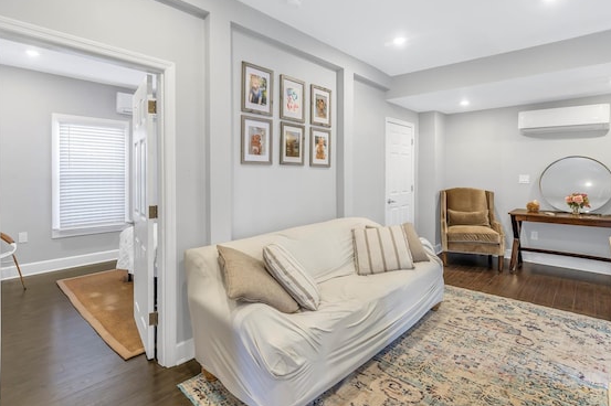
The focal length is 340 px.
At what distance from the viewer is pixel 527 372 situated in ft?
7.13

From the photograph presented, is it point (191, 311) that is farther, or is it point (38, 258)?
point (38, 258)

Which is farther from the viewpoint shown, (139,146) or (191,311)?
(139,146)

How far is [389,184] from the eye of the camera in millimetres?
4651

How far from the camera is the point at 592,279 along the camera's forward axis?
13.3ft

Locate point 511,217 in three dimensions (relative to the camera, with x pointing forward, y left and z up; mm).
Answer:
(4744, -2916, -211)

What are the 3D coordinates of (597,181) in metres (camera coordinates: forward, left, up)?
(4.27, -3.75, 0.28)

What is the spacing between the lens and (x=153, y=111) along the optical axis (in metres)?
2.28

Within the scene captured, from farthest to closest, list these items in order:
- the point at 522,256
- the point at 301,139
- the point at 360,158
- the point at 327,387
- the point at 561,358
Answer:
the point at 522,256
the point at 360,158
the point at 301,139
the point at 561,358
the point at 327,387

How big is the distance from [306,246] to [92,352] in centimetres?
172

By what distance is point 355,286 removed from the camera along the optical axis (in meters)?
2.46

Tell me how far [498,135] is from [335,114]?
293 cm

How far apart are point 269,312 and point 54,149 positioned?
422cm

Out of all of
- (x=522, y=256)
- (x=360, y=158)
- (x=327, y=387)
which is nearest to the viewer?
(x=327, y=387)

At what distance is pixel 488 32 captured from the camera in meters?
3.01

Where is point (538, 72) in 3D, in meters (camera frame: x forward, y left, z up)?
(3.30, -2.31, 1.29)

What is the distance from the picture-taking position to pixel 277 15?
9.10ft

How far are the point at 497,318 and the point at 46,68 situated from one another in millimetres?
5695

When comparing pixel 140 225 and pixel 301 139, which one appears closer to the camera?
pixel 140 225

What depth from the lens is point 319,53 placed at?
3.25 meters

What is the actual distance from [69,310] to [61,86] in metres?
2.98

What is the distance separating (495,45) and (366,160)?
69.4 inches

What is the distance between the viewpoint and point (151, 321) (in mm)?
2345
